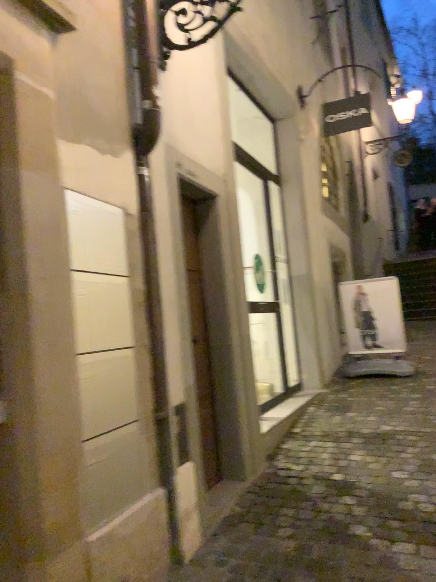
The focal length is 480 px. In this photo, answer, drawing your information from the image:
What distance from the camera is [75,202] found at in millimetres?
1860

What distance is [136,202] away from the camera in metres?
2.28

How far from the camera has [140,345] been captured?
7.21 feet

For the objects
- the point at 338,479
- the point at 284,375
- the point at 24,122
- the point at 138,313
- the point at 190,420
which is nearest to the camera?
the point at 24,122

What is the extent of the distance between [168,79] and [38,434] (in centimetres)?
199

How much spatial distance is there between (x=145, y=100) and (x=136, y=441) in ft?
5.31

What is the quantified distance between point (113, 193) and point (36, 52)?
61 cm

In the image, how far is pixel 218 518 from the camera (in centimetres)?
264

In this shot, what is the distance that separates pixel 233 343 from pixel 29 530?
1.93m

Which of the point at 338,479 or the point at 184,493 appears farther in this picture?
the point at 338,479

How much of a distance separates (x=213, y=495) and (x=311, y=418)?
160 cm

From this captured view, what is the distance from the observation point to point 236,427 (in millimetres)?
3203

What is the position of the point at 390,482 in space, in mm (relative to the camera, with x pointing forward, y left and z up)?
(2904, -1043, -1184)

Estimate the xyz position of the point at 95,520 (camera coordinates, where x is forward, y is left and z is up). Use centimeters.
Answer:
(176, 44, -86)

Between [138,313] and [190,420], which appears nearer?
[138,313]

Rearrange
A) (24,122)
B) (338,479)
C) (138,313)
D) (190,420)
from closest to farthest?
1. (24,122)
2. (138,313)
3. (190,420)
4. (338,479)

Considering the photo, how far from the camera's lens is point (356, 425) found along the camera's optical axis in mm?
3939

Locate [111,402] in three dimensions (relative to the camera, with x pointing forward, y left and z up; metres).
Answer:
(1.94, 0.42, -0.47)

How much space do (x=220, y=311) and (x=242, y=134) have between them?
2.23 m

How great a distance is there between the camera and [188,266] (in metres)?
2.84

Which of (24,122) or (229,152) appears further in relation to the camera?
(229,152)

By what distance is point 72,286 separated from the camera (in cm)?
180

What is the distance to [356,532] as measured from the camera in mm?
2398
